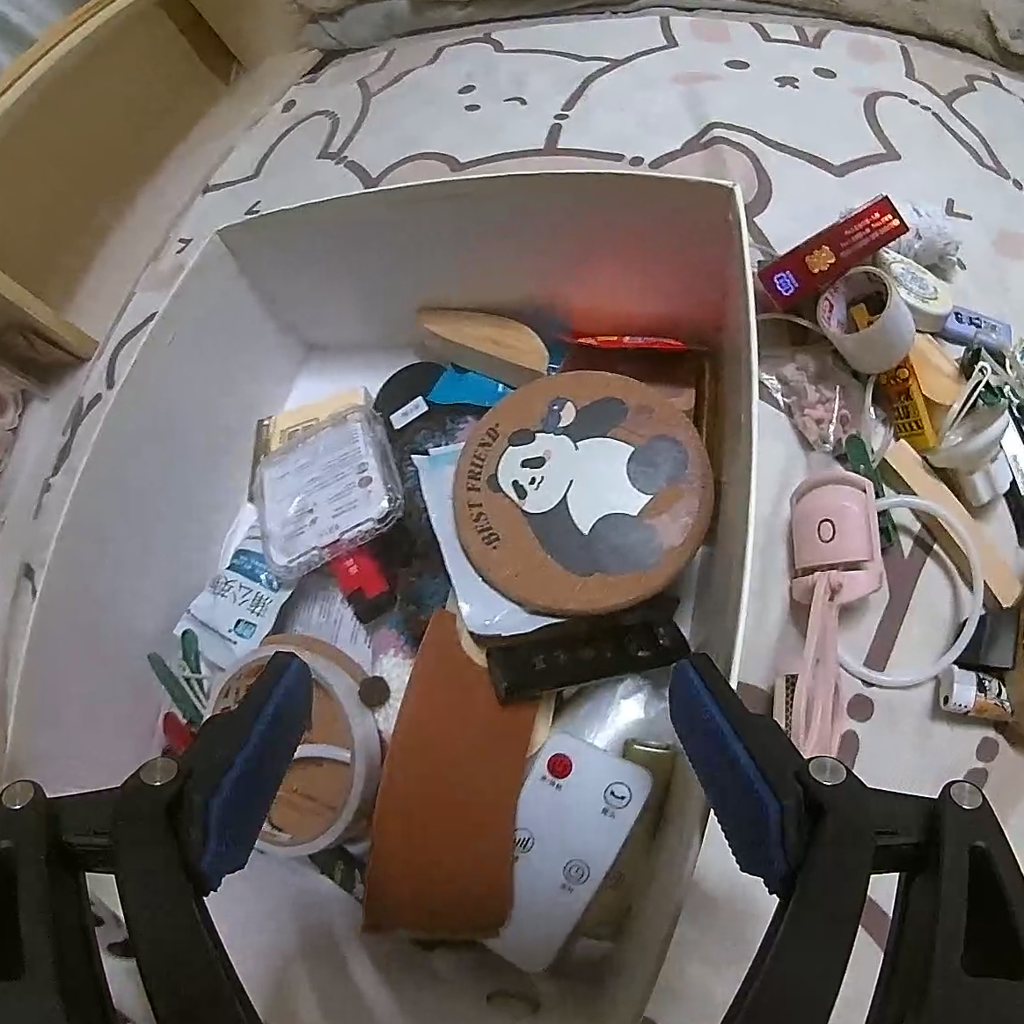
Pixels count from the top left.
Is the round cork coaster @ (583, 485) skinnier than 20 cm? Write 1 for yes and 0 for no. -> 1
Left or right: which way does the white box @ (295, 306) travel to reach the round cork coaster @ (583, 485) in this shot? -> right
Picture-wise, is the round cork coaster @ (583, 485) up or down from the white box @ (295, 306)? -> down
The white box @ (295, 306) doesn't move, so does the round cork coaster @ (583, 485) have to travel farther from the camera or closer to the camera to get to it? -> farther
